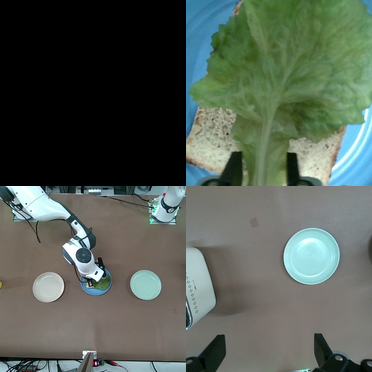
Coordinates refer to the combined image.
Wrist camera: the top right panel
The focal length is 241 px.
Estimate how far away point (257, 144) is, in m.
0.132
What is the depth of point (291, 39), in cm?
13.2
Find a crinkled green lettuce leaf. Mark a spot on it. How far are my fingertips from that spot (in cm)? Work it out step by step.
Where the fingertips would meet: pixel (265, 167), depth ~ 16.4 cm
Crinkled green lettuce leaf: pixel (292, 67), depth ~ 13.2 cm
Ahead = object depth - fingertip depth = 13.2 - 16.4 = -3.2 cm
Right of the fingertips ~ 1.7 cm
Down from the fingertips ~ -6.7 cm
Total distance = sqrt(ahead**2 + right**2 + down**2) = sqrt((-3.2)**2 + 1.7**2 + (-6.7)**2) = 7.6 cm
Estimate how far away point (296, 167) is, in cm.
13.9
